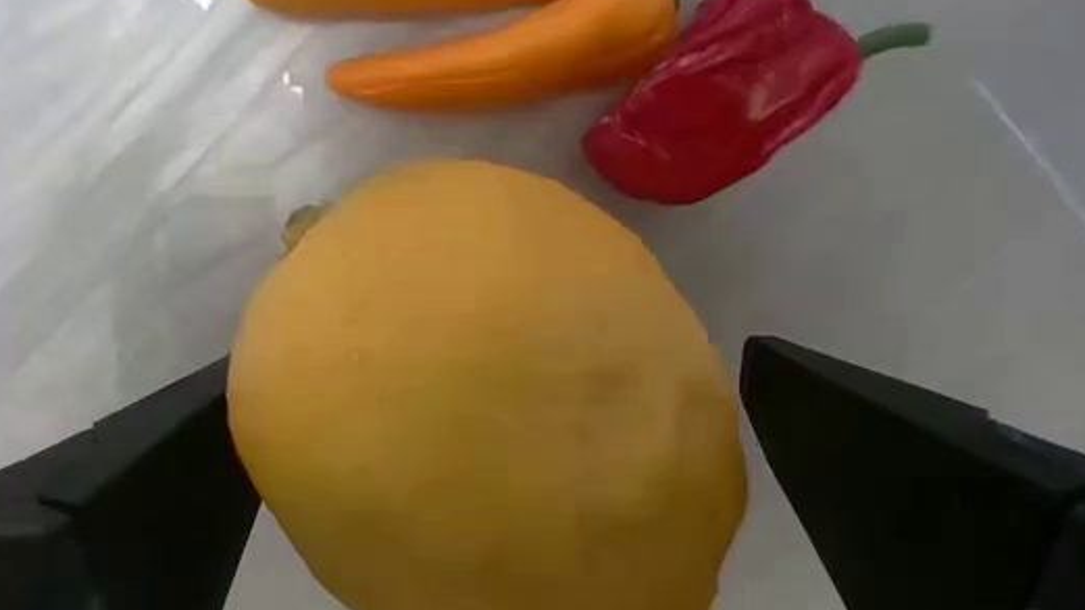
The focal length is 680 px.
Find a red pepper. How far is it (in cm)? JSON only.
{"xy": [723, 86], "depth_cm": 9.0}
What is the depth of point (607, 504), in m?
0.068
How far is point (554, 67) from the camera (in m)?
0.098
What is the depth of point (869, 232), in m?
0.117
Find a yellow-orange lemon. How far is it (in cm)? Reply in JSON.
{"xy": [482, 396], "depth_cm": 6.8}
